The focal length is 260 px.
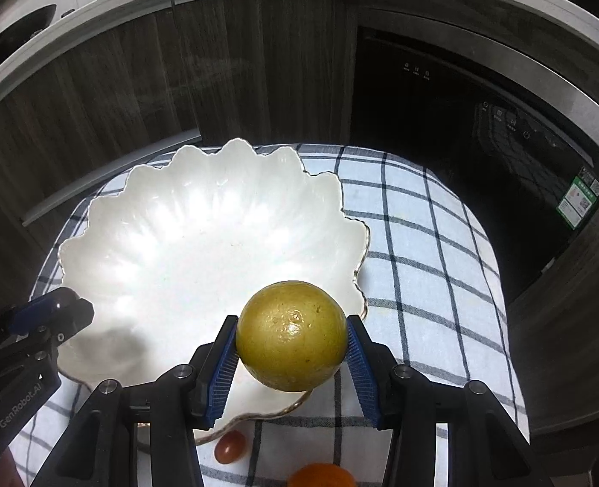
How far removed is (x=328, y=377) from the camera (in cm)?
9.3

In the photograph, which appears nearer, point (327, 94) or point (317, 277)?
point (317, 277)

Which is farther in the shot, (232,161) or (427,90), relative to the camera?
(427,90)

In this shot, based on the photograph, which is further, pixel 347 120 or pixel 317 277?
pixel 347 120

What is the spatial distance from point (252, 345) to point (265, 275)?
0.491 ft

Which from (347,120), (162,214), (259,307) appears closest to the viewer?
(259,307)

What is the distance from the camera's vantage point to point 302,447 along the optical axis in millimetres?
148

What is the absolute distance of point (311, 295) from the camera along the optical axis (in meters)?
0.096

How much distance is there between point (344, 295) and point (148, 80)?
0.557m

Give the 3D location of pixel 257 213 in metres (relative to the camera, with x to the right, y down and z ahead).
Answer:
(-0.044, -0.031, 0.271)

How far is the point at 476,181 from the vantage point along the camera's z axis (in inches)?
14.99

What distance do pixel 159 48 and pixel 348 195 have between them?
47.8cm

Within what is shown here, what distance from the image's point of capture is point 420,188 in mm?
308

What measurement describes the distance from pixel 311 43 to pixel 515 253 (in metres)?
0.611

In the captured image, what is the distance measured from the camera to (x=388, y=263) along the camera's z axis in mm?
245

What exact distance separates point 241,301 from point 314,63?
1.930 feet

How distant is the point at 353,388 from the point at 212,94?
0.597 meters

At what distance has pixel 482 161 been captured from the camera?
351mm

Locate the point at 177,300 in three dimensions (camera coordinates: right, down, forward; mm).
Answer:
(-112, 52, 220)

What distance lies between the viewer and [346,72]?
0.567 meters

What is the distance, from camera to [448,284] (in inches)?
8.82

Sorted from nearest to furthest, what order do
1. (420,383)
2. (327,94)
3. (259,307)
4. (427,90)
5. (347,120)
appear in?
(420,383) < (259,307) < (427,90) < (327,94) < (347,120)

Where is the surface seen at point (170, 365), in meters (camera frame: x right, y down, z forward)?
(-0.105, 0.100, 0.179)
